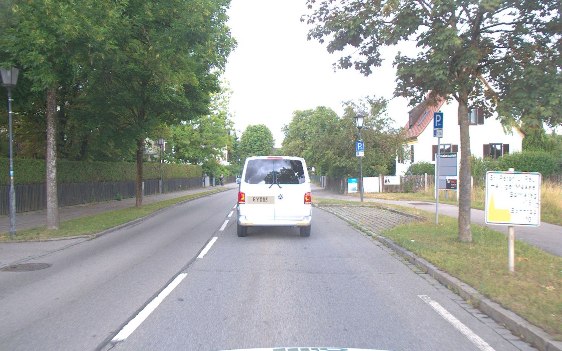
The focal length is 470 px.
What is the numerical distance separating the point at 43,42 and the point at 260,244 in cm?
592

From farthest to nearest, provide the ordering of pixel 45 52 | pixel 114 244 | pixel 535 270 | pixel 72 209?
pixel 72 209
pixel 114 244
pixel 45 52
pixel 535 270

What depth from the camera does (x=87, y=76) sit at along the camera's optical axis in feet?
66.1

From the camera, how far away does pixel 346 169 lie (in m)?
30.6

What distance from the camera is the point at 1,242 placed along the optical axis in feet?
37.0

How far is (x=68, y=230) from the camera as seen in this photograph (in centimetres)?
1301

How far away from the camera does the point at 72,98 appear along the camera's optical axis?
2354 centimetres

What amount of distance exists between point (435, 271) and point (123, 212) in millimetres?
15445

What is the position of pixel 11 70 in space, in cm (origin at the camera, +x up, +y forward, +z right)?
(220, 1069, -620)

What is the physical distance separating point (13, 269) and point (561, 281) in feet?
28.6

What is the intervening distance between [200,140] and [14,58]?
4039 cm

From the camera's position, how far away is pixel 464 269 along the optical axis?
22.7ft

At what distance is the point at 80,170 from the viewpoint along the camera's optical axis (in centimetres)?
2312

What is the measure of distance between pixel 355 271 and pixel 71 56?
733 centimetres

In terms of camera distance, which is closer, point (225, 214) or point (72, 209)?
point (225, 214)

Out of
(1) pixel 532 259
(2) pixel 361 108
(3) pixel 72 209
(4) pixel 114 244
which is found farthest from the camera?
(2) pixel 361 108

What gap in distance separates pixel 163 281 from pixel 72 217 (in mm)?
12851

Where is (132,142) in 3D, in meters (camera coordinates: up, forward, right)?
(1.25, 20.17, -6.53)

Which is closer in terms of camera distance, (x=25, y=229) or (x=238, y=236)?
(x=238, y=236)

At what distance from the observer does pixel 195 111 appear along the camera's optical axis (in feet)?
74.2

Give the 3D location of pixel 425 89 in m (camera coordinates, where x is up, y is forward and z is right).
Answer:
(1.72, 10.33, 3.06)

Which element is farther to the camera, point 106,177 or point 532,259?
point 106,177

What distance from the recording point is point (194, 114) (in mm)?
22267
